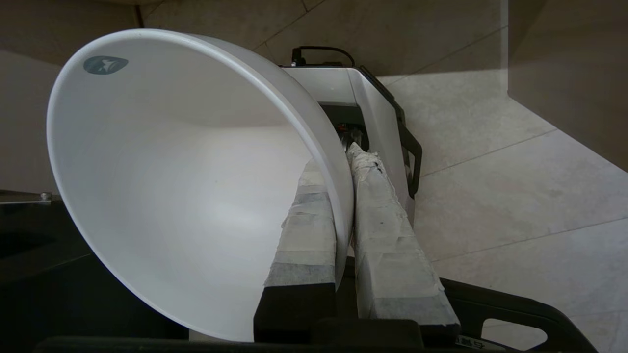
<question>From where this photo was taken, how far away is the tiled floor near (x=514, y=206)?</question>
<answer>roughly 1041 mm</answer>
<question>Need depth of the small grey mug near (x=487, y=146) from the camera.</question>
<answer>small grey mug not found</answer>
